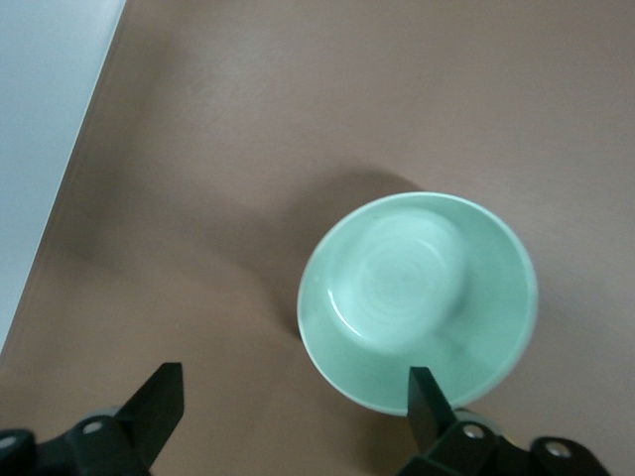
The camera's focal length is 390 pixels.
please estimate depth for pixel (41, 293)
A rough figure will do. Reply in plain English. Maybe 23 cm.
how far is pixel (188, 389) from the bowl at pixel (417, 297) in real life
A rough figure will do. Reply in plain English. approx 15 cm
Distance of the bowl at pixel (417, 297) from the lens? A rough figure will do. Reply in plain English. Around 23 cm.
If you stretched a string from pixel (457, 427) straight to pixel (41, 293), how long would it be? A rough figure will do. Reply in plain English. Roughly 24 cm in a straight line.
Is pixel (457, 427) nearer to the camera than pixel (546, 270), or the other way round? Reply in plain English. Pixel (457, 427) is closer.
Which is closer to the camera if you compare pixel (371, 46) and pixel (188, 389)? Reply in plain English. Pixel (371, 46) is the nearer one.
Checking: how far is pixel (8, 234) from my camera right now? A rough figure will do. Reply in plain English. It's 22 cm away.
